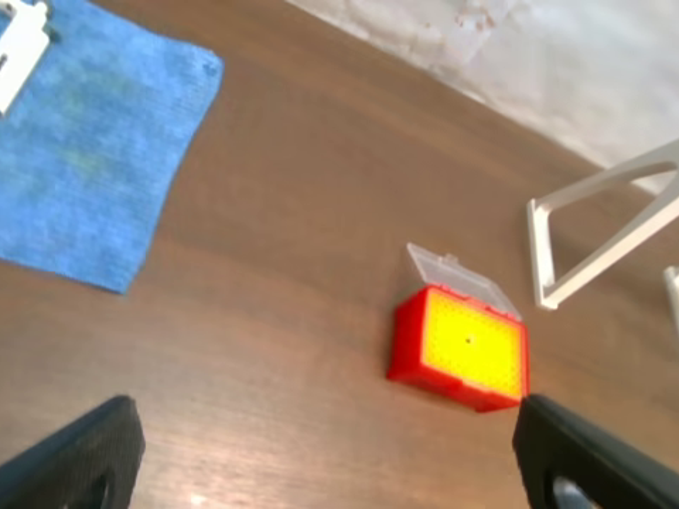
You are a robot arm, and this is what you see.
farther target (the surface at (289, 324), the surface at (163, 475)) ... the surface at (289, 324)
real distance the surface at (289, 324) to the surface at (337, 478) ... 14 cm
closest to lens, the surface at (239, 156) or the surface at (406, 130) ... the surface at (239, 156)
